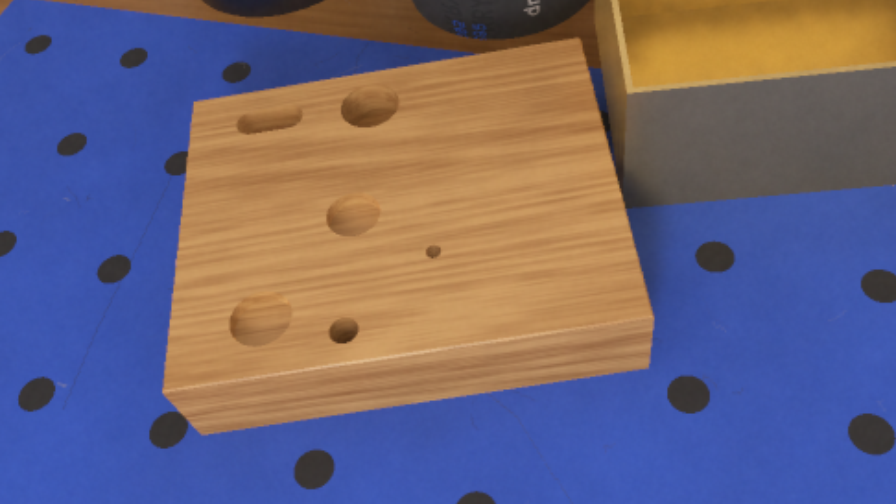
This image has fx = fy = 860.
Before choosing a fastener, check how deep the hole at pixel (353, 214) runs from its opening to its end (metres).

0.005

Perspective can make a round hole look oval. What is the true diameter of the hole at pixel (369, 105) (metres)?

0.020

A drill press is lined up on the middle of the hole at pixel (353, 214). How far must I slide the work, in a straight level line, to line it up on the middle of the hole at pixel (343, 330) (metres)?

0.041

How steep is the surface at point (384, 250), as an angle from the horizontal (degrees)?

0

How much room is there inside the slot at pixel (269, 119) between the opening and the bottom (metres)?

0.008

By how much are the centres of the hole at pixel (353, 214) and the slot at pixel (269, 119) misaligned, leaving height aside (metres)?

0.054

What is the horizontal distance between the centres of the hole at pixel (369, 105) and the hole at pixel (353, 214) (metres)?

0.046

